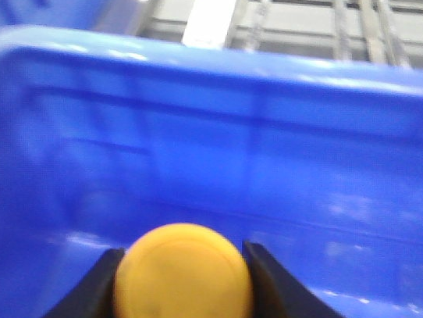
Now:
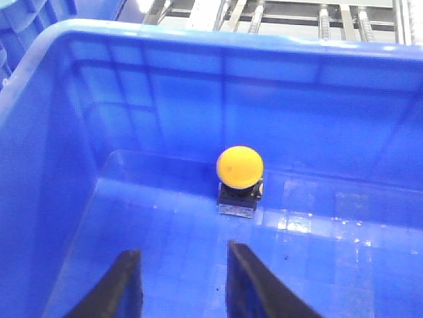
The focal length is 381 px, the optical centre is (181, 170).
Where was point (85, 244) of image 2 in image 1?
out of view
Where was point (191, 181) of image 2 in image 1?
hidden
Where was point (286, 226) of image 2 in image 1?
hidden
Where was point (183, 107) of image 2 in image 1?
[190, 152]
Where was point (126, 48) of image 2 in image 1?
[106, 74]
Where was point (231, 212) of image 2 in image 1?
hidden
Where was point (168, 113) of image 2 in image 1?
[169, 158]
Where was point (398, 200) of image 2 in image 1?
out of view
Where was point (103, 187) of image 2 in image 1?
[79, 247]
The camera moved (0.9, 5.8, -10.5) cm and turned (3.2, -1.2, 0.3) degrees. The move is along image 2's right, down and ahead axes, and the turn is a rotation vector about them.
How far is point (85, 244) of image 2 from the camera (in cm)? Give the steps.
In image 1: out of view, so can't triangulate
Depth ≈ 36.4 cm
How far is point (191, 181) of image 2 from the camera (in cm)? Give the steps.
In image 1: hidden, so can't triangulate
Depth ≈ 39.0 cm
